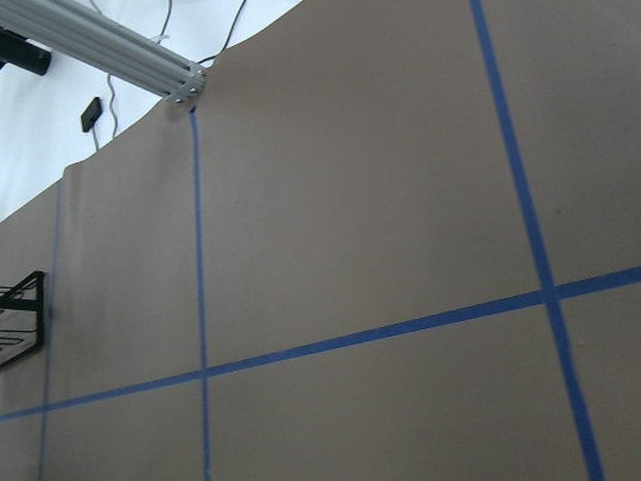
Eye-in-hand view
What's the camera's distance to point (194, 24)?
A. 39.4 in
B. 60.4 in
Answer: A
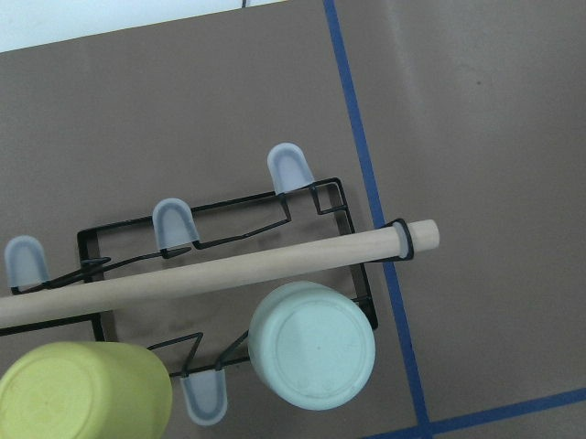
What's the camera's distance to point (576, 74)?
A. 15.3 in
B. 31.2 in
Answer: A
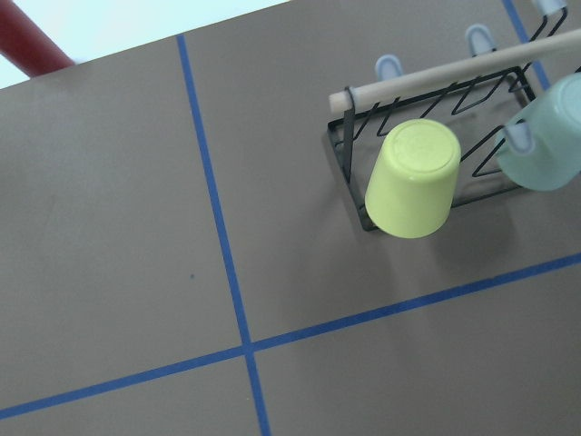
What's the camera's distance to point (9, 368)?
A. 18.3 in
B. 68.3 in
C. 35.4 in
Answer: A
